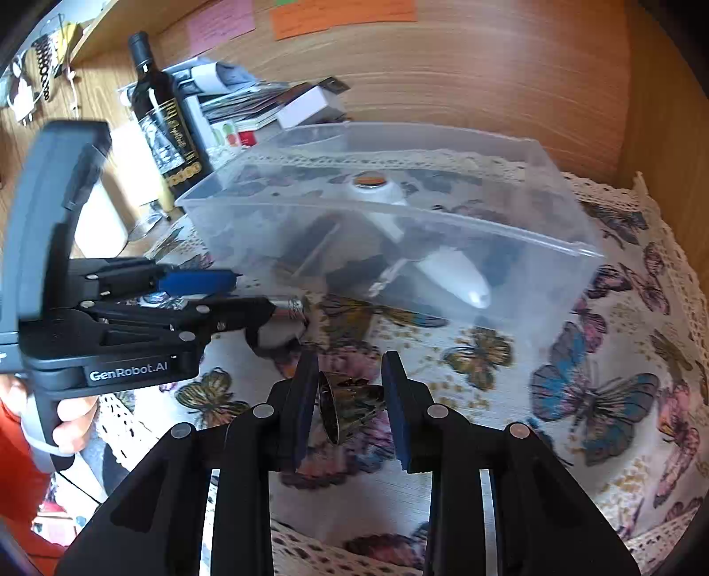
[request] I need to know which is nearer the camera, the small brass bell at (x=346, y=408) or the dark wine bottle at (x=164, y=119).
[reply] the small brass bell
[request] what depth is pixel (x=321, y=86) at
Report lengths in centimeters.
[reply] around 28.0 centimeters
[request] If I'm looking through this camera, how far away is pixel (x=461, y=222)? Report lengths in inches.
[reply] around 3.9 inches
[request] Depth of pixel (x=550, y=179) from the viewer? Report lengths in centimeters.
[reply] around 13.3 centimeters
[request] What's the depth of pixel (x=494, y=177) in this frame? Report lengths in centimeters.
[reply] around 26.0 centimeters
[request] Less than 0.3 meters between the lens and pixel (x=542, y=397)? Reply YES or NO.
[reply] YES
